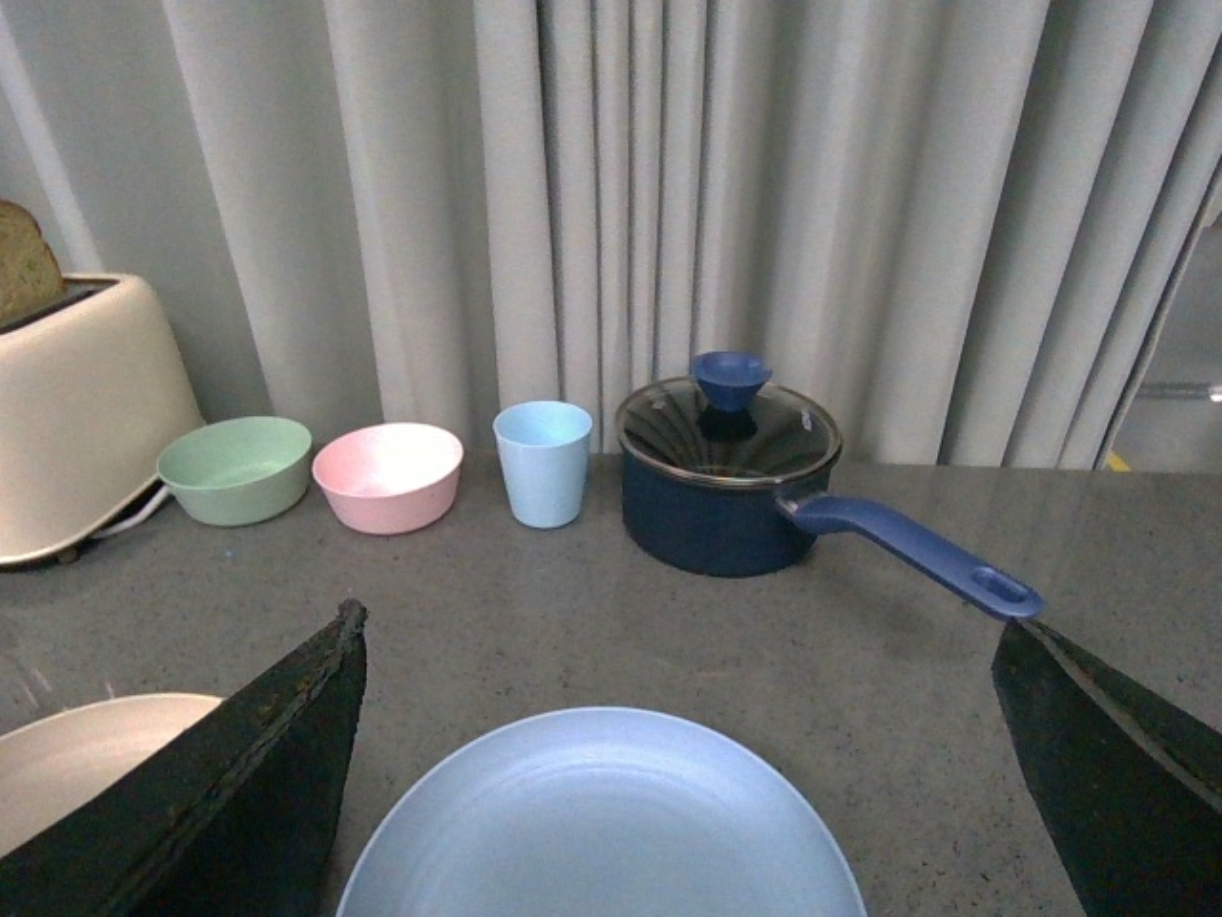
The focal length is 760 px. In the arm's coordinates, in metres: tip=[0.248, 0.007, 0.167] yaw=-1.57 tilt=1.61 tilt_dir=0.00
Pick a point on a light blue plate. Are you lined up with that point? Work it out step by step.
Light blue plate: at (602, 822)
Spot straight below the gripper: below the image
Error right in the image ≈ -0.020 m
Error up in the image ≈ 0.172 m
Image right, in the arm's axes = (cos(yaw), sin(yaw)) = (cos(-1.57), sin(-1.57)) = (0.001, -1.000)
Image up, in the arm's axes = (-sin(yaw), cos(yaw)) = (1.000, 0.001)
Move = error right × image right + error up × image up = -0.020 × (0.001, -1.000) + 0.172 × (1.000, 0.001) = (0.172, 0.020) m
New position = tip + move = (0.248, 0.007) + (0.172, 0.020) = (0.420, 0.027) m
Distance to move = √(0.172² + 0.020²) = 0.173 m
Lined up (within 0.02 m)? 0.173 ≥ 0.02, so no
